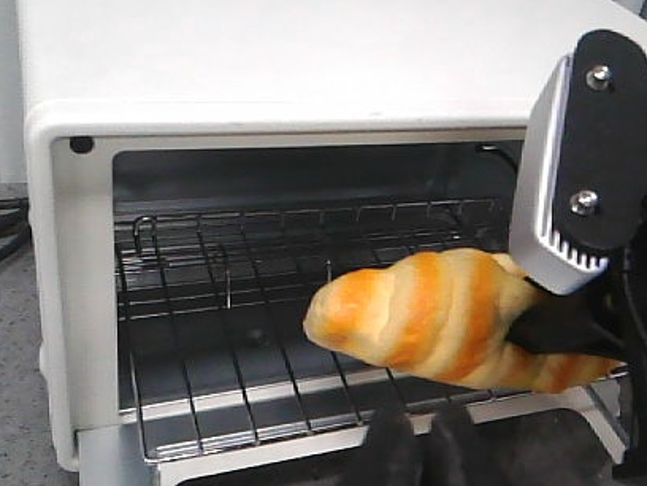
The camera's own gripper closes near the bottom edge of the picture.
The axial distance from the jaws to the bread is 183 mm.
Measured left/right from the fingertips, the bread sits 6 mm right.
